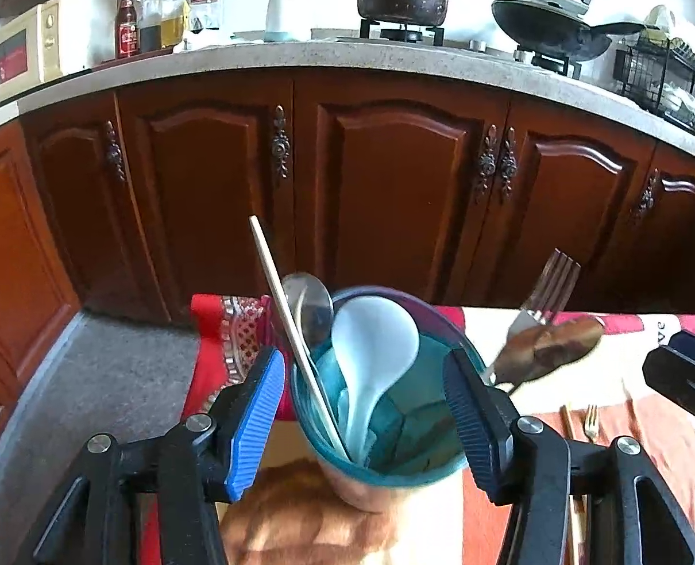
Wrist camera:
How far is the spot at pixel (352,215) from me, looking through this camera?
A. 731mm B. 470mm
A.
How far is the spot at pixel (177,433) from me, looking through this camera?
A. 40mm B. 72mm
B.
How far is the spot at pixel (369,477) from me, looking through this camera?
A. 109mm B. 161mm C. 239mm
B.
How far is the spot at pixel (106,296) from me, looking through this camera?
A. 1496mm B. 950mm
B.
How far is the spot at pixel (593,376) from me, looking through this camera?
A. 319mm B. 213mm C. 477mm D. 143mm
A.
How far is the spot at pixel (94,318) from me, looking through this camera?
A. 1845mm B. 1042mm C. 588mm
B.
